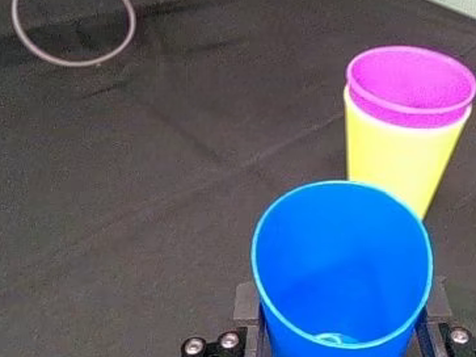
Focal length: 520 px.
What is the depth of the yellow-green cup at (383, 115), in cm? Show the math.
Actual size ≈ 6.1 cm
Endpoints: (344, 98), (455, 147)
Size in pixels = √((455 - 344)² + (147 - 98)²) = 121 px
Depth = focal length × actual size / size in pixels = 520 × 6.1 / 121 = 26.2 cm
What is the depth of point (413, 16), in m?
0.548
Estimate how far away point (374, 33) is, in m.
0.512
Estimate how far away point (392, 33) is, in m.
0.514
